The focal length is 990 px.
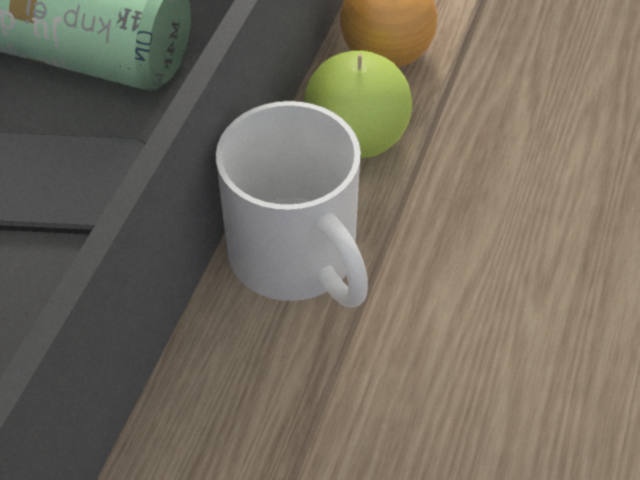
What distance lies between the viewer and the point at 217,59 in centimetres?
49.5

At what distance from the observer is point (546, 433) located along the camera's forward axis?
142.3 cm

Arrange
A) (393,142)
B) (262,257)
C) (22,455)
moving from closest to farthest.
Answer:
(22,455), (262,257), (393,142)

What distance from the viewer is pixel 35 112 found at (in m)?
0.634

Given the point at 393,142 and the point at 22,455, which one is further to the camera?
the point at 393,142

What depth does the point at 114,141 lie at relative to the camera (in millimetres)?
608

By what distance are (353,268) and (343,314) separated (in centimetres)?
6.4

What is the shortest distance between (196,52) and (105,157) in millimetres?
113

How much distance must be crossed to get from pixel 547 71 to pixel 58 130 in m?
1.404

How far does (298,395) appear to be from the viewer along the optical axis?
1.694 ft

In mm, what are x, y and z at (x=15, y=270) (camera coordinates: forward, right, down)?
(560, -173, 17)

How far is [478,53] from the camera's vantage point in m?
1.900

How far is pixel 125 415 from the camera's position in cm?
50.2

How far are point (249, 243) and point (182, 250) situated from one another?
0.035m

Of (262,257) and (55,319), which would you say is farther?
(262,257)

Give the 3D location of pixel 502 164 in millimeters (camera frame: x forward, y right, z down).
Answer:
(1730, 320, -132)

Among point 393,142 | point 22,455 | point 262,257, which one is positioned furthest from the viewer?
point 393,142

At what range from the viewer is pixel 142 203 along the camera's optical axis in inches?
17.59

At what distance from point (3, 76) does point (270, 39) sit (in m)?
0.203

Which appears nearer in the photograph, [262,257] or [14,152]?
[262,257]

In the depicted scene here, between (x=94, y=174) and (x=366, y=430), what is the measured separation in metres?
0.913

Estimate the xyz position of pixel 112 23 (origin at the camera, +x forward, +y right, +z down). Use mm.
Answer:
(593, -125, -130)

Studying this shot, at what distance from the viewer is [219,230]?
0.569m
